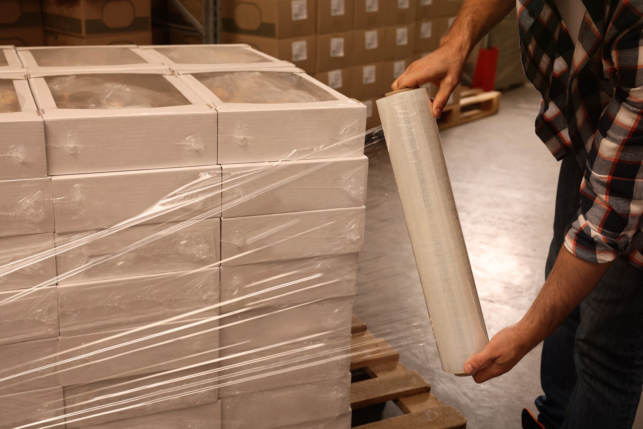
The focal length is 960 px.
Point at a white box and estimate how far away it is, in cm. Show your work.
Position in the image: (122, 123)
Endpoints: (42, 114), (216, 130)
Apparent size = sqrt((216 - 42)**2 + (130 - 114)**2) = 175 px
Physical size ~ 29.9 cm
Depth = focal length * physical size / apparent size = 960 * 29.9 / 175 = 164.0 cm
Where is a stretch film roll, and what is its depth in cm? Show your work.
Position in the image: (433, 225)
Endpoints: (402, 90), (460, 373)
Apparent size = sqrt((460 - 402)**2 + (373 - 90)**2) = 289 px
Physical size ~ 47.6 cm
Depth = focal length * physical size / apparent size = 960 * 47.6 / 289 = 158.1 cm
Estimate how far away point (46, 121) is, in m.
1.57
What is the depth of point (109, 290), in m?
1.68
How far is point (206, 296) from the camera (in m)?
1.75
